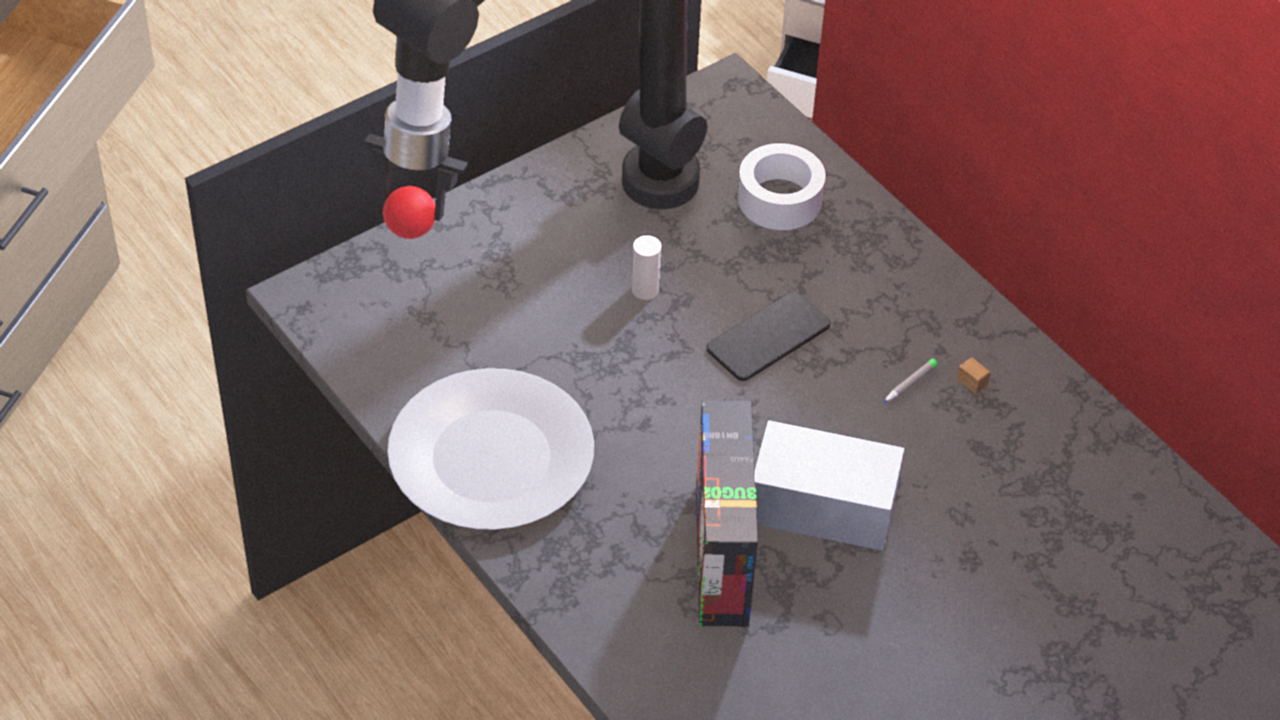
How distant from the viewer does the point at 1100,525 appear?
2.867 metres

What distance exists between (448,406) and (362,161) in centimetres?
42.5

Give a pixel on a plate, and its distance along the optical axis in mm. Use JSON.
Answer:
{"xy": [491, 448], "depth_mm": 2913}

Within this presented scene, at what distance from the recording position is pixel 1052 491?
2.898 meters

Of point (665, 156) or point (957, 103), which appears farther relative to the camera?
point (957, 103)

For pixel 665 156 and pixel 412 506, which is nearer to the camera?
pixel 665 156

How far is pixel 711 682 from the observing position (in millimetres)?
2710

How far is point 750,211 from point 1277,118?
2.295 feet

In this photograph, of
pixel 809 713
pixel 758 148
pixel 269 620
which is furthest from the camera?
pixel 269 620

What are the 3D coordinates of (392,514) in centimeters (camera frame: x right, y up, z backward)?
(-38.0, -23.7, -377.5)

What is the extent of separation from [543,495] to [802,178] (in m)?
0.616

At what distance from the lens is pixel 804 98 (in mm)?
4384

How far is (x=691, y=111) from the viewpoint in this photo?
10.204ft

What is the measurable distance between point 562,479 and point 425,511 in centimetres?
16.7

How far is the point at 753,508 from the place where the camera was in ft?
8.755

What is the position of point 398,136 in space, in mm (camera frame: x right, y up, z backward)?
(-264, 245, -2691)

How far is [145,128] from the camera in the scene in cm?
436.1

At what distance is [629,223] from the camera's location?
3166 millimetres

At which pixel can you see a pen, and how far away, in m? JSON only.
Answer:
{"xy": [912, 379], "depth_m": 2.993}
